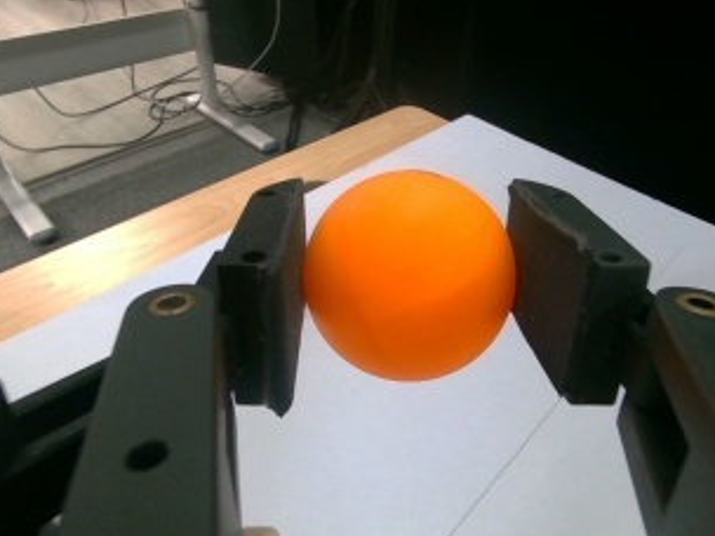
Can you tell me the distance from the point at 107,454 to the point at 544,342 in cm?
7.5

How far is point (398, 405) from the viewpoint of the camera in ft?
1.102

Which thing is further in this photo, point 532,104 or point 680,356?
point 532,104

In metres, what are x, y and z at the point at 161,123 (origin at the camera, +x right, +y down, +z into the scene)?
(-0.768, -0.568, 2.019)

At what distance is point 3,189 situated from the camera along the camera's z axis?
1.552 metres

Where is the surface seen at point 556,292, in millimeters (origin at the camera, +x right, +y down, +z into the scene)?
(36, 4, 90)

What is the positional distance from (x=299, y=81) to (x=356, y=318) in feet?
6.626

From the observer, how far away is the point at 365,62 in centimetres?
173.8

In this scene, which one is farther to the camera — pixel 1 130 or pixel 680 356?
pixel 1 130

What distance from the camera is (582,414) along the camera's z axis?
1.113 feet

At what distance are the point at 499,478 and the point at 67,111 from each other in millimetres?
2250

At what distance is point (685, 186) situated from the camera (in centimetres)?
113.1

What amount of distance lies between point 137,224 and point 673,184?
116.1 cm

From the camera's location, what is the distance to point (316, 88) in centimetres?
196.2

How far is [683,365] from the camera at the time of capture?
0.064 m

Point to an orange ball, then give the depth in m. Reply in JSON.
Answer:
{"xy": [410, 273], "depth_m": 0.095}

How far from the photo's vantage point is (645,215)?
20.54 inches
